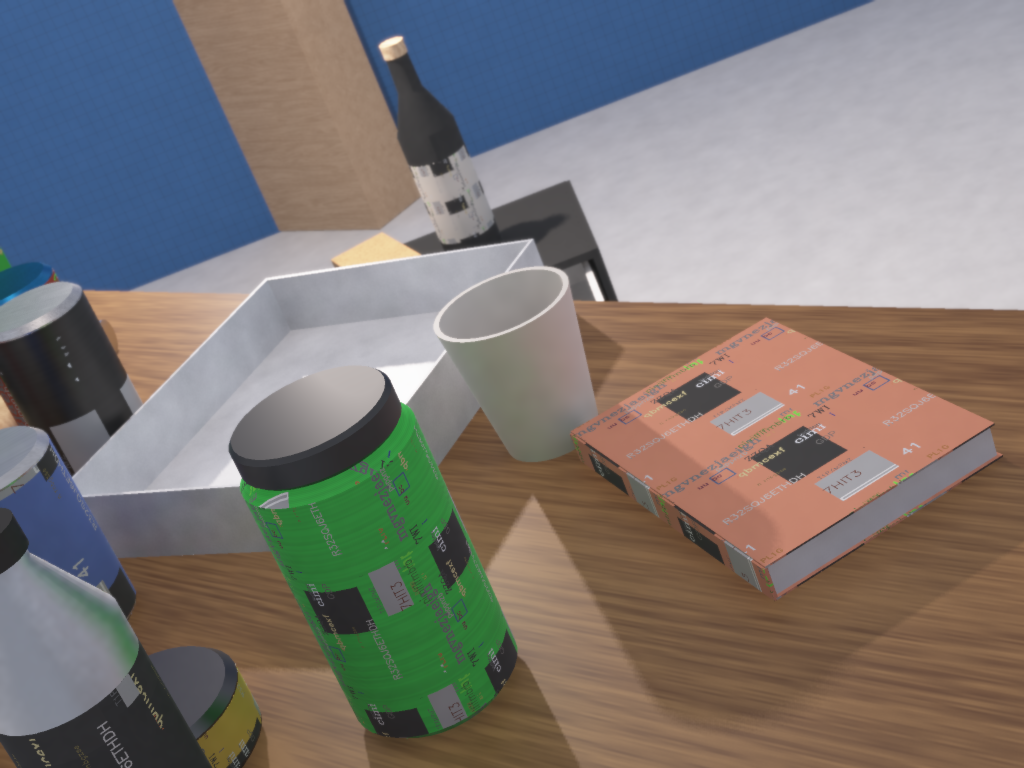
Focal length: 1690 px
[request] I'd like the distance from the camera to the book at <783, 453>. Answer in cm. Tell me briefly.
[reply] Close to 77.2cm.
[request] I'd like the distance from the camera to the can at <64, 371>. Answer in cm. Tell me briefly.
[reply] Close to 98.9cm.
[request] I'd like the distance from the camera to the cup at <523, 359>. Answer in cm. Tell me briefly.
[reply] Close to 84.4cm.
